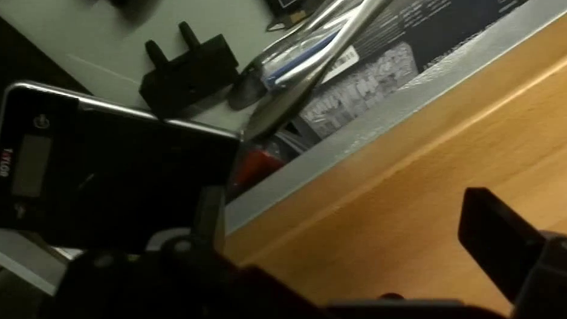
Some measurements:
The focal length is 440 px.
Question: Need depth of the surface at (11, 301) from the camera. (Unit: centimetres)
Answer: 50.7cm

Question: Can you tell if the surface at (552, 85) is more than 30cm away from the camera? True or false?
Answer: False

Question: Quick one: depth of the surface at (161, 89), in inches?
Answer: 13.7in

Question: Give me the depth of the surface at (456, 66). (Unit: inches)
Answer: 11.9in

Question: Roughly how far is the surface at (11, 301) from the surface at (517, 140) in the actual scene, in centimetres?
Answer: 54.2cm

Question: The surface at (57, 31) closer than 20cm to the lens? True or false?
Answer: False

